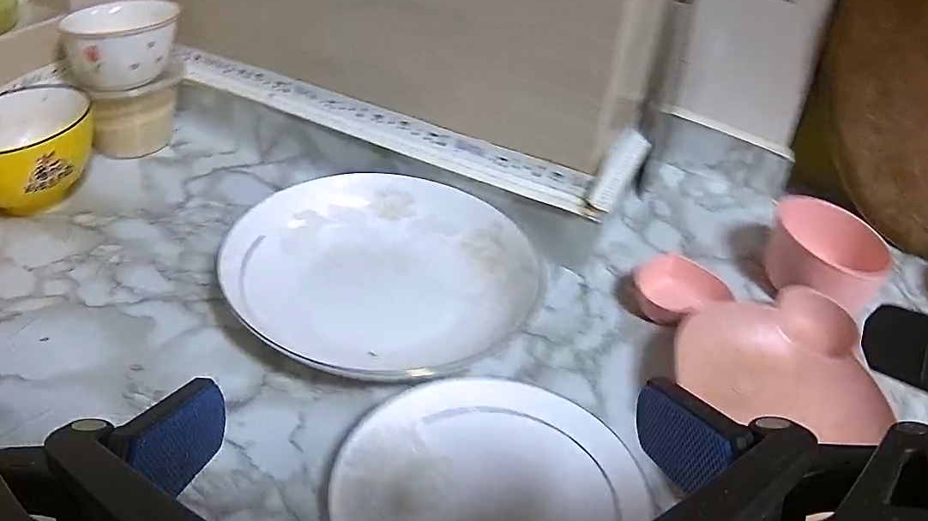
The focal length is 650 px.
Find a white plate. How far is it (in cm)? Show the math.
Pixel: (364, 275)
Edge pixels: (220, 255), (540, 298)
Apparent span = sqrt((540 - 220)**2 + (298 - 255)**2) = 323 px
True span ~ 20.7 cm
Distance = focal length * true span / apparent span = 650 * 20.7 / 323 = 41.7 cm
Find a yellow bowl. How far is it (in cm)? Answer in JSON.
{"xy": [8, 132], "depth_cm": 48.0}
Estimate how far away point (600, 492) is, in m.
0.30
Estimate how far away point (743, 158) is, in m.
0.60
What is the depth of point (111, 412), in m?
0.32
